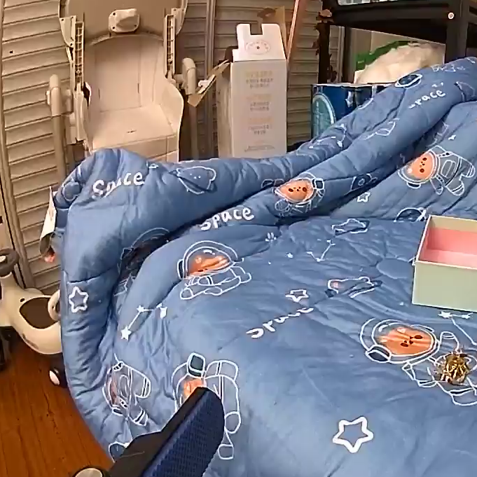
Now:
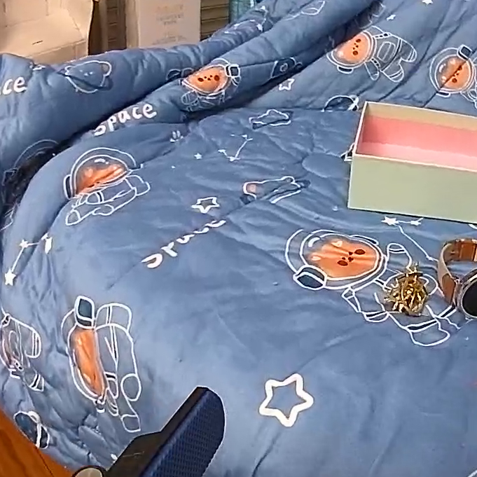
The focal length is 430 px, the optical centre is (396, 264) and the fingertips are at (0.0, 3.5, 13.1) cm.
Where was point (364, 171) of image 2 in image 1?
[426, 274]
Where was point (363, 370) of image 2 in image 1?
[413, 419]
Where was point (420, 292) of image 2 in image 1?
[463, 368]
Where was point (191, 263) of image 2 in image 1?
[287, 337]
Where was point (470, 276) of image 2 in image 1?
out of view
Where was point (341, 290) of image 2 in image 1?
[401, 364]
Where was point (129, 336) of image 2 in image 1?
[235, 384]
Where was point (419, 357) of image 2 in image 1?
[457, 413]
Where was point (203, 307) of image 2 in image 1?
[295, 369]
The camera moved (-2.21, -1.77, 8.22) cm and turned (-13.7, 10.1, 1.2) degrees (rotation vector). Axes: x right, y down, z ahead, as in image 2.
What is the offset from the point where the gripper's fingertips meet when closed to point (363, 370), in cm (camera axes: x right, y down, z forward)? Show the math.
Same point in image 1: (413, 419)
Lens distortion: too large to triangulate
Depth ≈ 21.9 cm
Right of the camera = (x − centre x) × depth / focal length = (363 − 396) × 21.9 / 430 = -1.7 cm
Down from the camera = (y − centre y) × depth / focal length = (370 − 264) × 21.9 / 430 = 5.4 cm
From the fingertips = (right, down, depth) − fingertips = (-1.7, 5.4, 21.9) − (0.0, 3.5, 13.1) = (-1.7, 1.9, 8.8) cm
Between the fingers? no
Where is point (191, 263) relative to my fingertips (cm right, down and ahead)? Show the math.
Same point in image 1: (287, 337)
Lens distortion: too large to triangulate
Depth ≈ 25.9 cm
Right of the camera ≈ -13.4 cm
Down from the camera ≈ -0.1 cm
From the fingertips = (right, down, depth) − fingertips = (-13.4, -0.1, 25.9) − (0.0, 3.5, 13.1) = (-13.4, -3.6, 12.8) cm
Between the fingers? no
